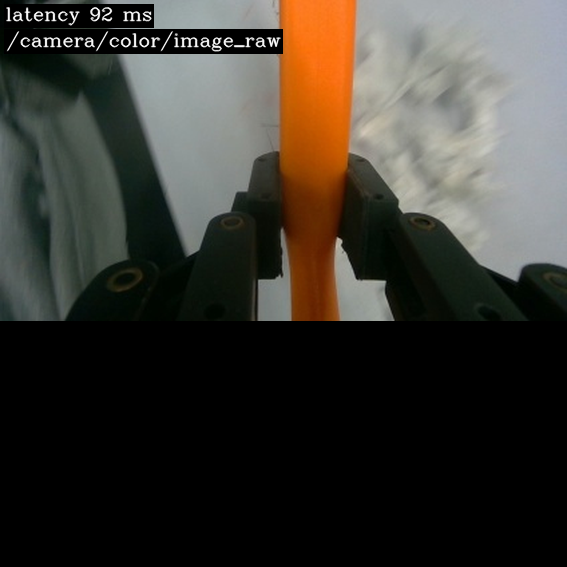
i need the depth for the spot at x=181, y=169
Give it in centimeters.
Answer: 23.9 centimetres
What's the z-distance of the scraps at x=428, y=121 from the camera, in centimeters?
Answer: 21.4 centimetres
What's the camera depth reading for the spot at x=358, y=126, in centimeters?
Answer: 22.1 centimetres
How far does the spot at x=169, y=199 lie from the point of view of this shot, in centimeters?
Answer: 23.8 centimetres
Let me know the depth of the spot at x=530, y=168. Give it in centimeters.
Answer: 20.0 centimetres
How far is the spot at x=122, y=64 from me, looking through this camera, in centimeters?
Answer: 25.8 centimetres
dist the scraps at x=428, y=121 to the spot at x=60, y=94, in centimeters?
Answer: 31.7 centimetres
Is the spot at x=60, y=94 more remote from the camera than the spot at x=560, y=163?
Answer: yes
